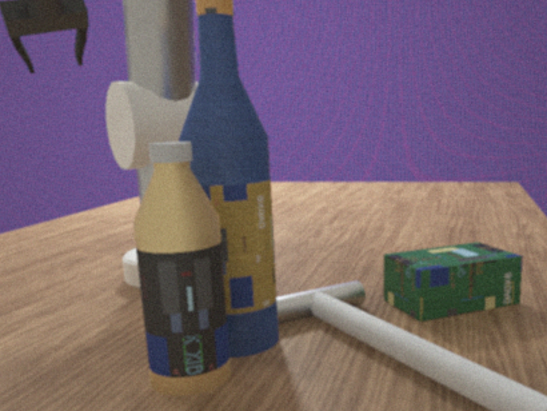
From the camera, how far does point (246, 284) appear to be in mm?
494

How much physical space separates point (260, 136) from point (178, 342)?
17.9 centimetres

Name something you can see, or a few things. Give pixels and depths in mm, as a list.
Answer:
- bottle (234, 178): 479 mm
- box (451, 280): 560 mm

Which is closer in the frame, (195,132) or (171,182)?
(171,182)

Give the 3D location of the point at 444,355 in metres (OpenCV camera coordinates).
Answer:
(0.129, 0.113, 0.417)

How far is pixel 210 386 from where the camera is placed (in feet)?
1.451

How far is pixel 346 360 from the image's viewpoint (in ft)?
1.570

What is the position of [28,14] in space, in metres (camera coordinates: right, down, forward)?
(-0.388, -0.304, 1.008)

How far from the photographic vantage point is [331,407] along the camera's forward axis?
0.402 m

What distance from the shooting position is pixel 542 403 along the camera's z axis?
0.338 m

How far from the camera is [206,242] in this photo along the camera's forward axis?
430mm

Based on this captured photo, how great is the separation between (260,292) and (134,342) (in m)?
0.141

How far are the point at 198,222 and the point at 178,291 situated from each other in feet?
0.172

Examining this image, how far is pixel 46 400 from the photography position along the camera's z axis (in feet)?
1.462

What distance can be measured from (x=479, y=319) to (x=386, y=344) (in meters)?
0.140

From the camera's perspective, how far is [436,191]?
1476 mm
